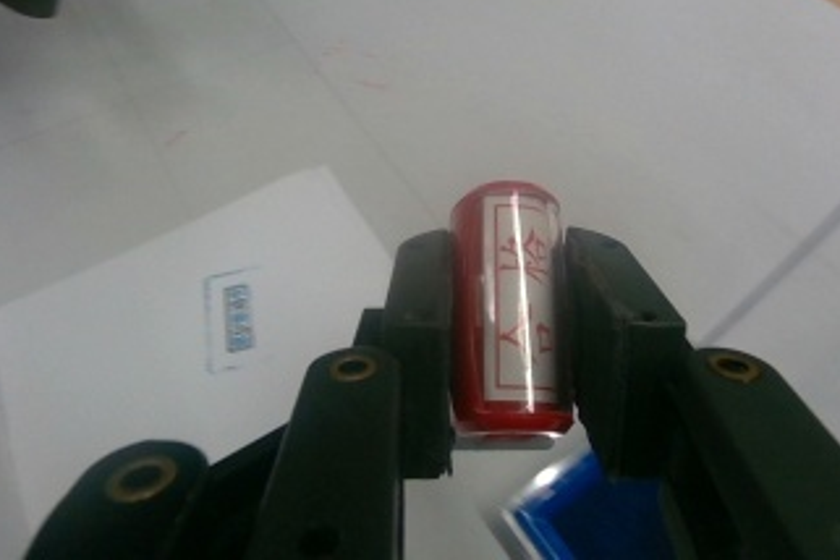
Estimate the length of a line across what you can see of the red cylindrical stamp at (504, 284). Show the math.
True size ~ 4.4 cm
Opposite edges: (499, 184), (514, 435)
Size in the image = sqrt((514 - 499)**2 + (435 - 184)**2) = 251 px
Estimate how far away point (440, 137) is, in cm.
28.1
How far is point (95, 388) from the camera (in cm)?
20.6
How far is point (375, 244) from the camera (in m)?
0.243
